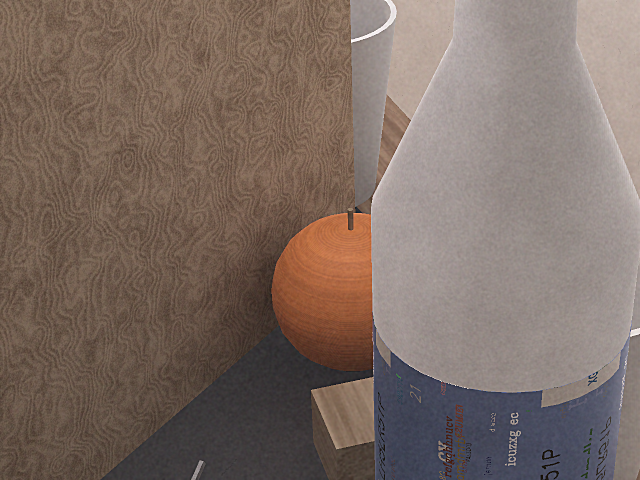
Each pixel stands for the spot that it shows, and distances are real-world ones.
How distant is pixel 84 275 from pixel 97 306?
1.8 cm

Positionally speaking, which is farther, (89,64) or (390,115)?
(390,115)

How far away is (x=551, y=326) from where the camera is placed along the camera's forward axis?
0.35 m

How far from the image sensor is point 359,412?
0.54m

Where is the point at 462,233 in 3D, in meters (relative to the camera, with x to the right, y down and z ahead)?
(0.037, -0.002, 0.338)

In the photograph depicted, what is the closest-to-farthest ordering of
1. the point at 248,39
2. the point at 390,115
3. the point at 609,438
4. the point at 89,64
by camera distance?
the point at 609,438, the point at 89,64, the point at 248,39, the point at 390,115

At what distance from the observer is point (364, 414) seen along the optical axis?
534 mm

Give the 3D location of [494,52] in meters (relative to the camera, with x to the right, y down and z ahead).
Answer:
(0.044, -0.047, 0.327)

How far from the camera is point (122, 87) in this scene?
19.22 inches

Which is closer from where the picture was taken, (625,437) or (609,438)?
(609,438)

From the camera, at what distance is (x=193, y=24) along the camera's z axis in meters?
0.51

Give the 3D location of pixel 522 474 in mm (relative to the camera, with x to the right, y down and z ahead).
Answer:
(58, 67, 373)

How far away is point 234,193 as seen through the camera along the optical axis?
0.57 m

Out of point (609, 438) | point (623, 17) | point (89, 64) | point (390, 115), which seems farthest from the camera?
point (623, 17)

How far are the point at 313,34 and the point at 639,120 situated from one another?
0.52m

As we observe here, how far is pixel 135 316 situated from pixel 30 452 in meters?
0.07

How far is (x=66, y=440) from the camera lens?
523 millimetres

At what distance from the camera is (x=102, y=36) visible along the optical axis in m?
0.47

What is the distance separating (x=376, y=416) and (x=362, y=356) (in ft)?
0.56

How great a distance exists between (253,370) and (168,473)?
75mm

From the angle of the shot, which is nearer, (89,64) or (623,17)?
(89,64)

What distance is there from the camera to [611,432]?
0.39m

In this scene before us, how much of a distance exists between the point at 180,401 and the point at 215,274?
59 mm
